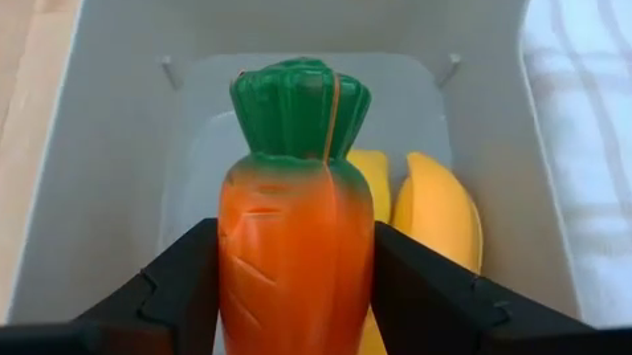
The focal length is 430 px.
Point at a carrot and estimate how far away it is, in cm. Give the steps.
Pixel: (297, 274)
Edge pixels: (219, 231), (372, 231)
Size in the image = 372 - 219 = 153 px
Real size: about 3.2 cm
Depth = focal length * real size / size in the image = 430 * 3.2 / 153 = 9.0 cm
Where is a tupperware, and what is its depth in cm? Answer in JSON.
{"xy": [111, 85], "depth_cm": 15.1}
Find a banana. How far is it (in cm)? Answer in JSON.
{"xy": [443, 208], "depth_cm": 14.7}
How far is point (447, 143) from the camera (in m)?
0.182
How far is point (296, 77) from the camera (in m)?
0.090
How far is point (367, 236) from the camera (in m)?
0.091
